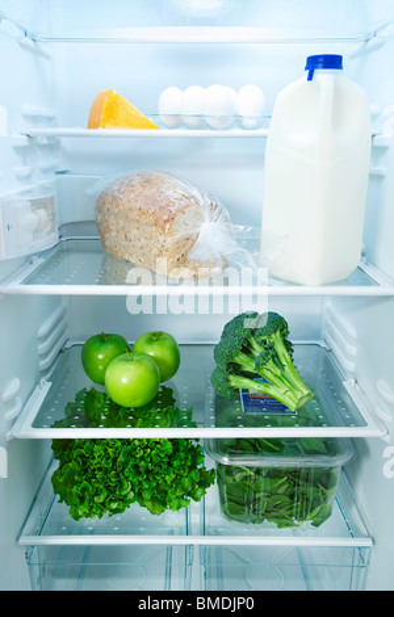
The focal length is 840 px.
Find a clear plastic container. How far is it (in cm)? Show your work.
Pixel: (279, 478)
Opposite edges: (217, 481), (338, 477)
Apparent span = sqrt((338 - 217)**2 + (481 - 477)**2) = 121 px
Physical span ~ 16.5 cm
Distance from the camera = focal length * physical span / apparent span = 840 * 16.5 / 121 = 114.5 cm
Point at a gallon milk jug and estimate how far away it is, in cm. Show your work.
Pixel: (317, 175)
Opposite edges: (306, 282), (330, 54)
Apparent span = sqrt((330 - 306)**2 + (282 - 54)**2) = 229 px
Physical span ~ 27.0 cm
Distance from the camera = focal length * physical span / apparent span = 840 * 27.0 / 229 = 99.0 cm
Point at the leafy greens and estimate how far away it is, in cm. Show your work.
Pixel: (126, 460)
Opposite edges: (54, 454), (213, 471)
Apparent span = sqrt((213 - 54)**2 + (471 - 454)**2) = 160 px
Physical span ~ 21.4 cm
Distance from the camera = focal length * physical span / apparent span = 840 * 21.4 / 160 = 112.3 cm
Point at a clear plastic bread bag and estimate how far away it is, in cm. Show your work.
Pixel: (171, 227)
Opposite edges: (96, 202), (259, 257)
Apparent span = sqrt((259 - 96)**2 + (257 - 202)**2) = 172 px
Physical span ~ 22.0 cm
Distance from the camera = focal length * physical span / apparent span = 840 * 22.0 / 172 = 107.4 cm
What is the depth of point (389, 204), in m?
1.06
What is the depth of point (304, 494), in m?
1.15
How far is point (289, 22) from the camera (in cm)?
118.1
